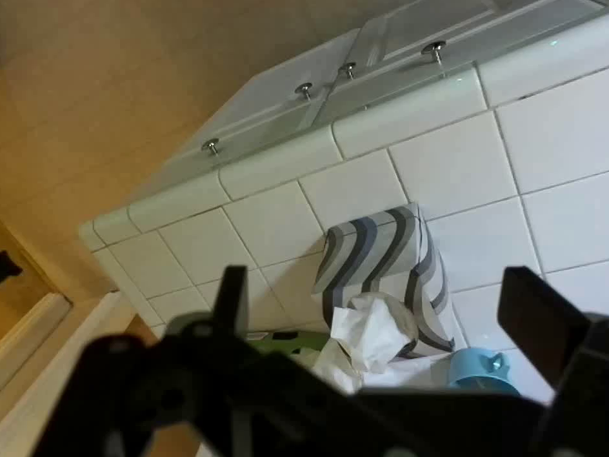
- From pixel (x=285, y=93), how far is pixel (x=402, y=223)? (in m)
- approx. 0.373 m
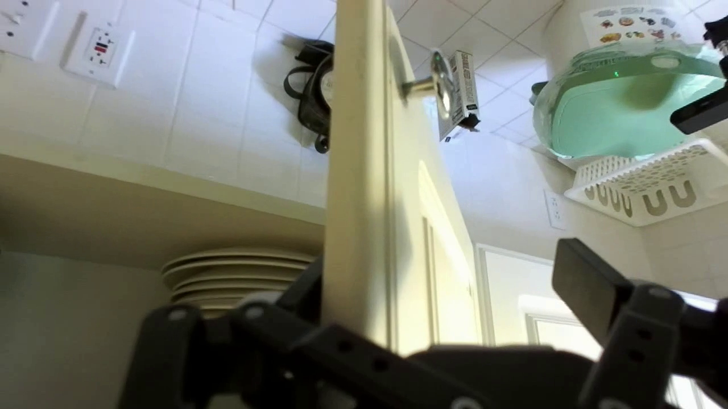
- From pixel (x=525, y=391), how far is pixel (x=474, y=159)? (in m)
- approx. 1.005 m
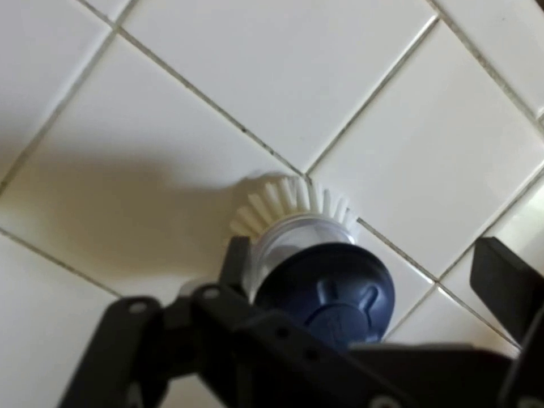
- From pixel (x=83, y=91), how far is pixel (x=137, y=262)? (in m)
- approx. 0.089 m
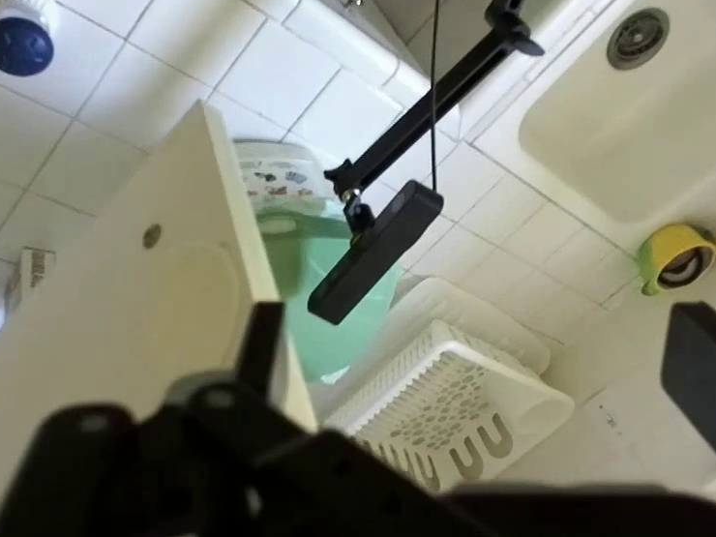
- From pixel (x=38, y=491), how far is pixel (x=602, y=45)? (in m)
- approx. 1.126 m
